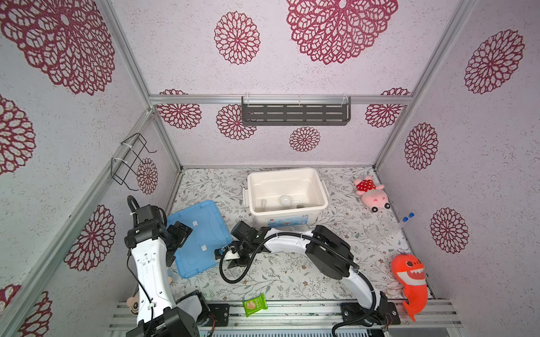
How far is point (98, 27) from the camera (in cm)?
69.1
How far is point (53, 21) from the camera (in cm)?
54.4
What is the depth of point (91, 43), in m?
0.661
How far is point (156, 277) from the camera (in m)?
0.437
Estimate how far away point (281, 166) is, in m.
1.262
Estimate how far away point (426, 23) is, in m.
0.753
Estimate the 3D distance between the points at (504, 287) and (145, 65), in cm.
144.1
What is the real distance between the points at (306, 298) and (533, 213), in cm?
69.6
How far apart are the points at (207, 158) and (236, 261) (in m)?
0.681
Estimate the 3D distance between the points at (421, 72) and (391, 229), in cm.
68.6
